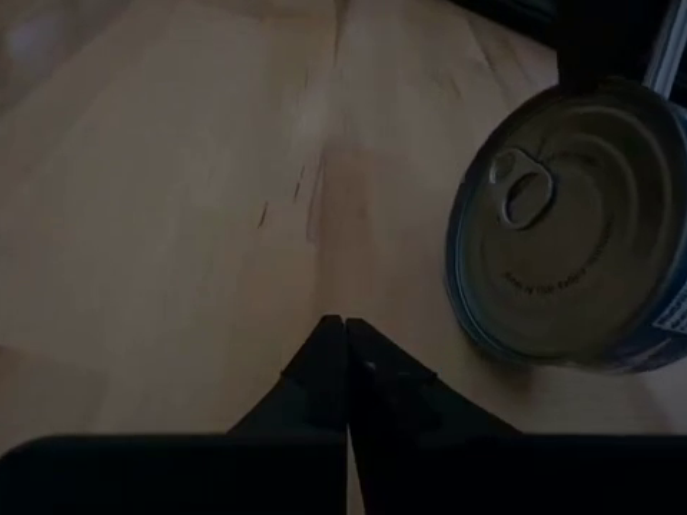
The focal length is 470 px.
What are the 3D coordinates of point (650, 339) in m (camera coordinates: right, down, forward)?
(0.070, 0.019, 0.110)

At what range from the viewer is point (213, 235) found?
14.8 cm

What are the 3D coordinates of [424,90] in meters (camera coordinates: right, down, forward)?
(0.052, -0.108, 0.307)

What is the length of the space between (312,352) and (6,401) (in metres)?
0.068

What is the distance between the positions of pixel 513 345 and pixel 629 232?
0.041m

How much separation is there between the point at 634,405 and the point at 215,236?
0.532 ft

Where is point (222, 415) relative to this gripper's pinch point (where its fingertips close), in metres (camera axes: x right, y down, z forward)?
(-0.031, 0.018, 0.000)

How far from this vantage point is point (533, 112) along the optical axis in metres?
0.144

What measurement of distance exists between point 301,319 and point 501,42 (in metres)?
0.451

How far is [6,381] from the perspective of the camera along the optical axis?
0.311 ft

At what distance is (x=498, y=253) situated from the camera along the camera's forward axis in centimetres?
14.3

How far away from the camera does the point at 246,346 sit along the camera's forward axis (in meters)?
0.126

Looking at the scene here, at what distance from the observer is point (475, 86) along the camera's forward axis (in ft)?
1.154

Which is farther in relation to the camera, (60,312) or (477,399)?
(477,399)

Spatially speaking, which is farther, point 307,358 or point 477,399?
point 477,399

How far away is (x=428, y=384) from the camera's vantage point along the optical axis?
74 mm

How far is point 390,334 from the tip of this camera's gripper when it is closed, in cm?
4.3

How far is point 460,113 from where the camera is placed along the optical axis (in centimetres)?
30.4

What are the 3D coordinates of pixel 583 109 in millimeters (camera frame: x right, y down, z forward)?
(64, -40, 130)

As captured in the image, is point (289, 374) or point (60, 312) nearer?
point (289, 374)

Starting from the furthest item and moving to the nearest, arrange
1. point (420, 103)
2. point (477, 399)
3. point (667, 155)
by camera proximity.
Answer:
1. point (420, 103)
2. point (477, 399)
3. point (667, 155)

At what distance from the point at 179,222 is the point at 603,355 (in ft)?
0.405

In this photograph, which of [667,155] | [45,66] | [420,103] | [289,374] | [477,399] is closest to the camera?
[289,374]

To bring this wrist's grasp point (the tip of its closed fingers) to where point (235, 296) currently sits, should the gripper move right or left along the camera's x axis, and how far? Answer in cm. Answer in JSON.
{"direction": "left", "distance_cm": 3.4}

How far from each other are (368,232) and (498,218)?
0.173 feet

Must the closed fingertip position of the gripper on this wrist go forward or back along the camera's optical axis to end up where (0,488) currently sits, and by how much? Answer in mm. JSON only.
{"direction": "back", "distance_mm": 76}

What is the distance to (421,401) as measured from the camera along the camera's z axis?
0.067 m
